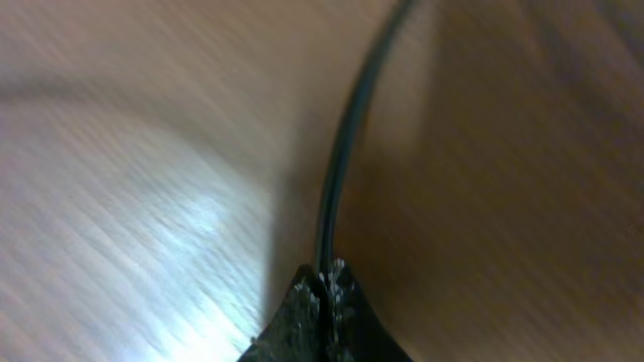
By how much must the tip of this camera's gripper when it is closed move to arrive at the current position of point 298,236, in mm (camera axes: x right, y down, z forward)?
(-6, -18, 3)

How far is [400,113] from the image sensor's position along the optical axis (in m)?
0.095

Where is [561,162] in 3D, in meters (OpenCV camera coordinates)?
(0.070, -0.005, 0.094)

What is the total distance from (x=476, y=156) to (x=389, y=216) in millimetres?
31

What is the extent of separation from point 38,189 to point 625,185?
17.6 cm

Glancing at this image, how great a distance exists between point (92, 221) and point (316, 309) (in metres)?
0.078

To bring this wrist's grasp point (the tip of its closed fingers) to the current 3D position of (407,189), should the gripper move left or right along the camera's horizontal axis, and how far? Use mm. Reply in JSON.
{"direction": "right", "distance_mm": 26}

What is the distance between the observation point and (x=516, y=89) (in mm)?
93

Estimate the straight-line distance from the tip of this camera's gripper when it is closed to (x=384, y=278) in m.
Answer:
0.021

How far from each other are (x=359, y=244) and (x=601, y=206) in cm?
7.1

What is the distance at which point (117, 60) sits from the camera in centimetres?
9.7

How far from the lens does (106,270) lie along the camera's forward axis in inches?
3.98

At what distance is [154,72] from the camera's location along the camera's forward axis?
97mm

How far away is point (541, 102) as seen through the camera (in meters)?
0.093

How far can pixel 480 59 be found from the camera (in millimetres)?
93

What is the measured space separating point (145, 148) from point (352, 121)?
63 mm

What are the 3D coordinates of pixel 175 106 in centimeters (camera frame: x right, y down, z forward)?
(-4.3, -2.2, 9.7)

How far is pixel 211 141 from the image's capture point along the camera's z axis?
97mm

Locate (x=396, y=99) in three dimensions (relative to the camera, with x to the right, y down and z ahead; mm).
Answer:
(23, -23, 95)

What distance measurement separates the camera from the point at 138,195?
0.099m

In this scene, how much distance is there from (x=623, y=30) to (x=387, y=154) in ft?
0.242
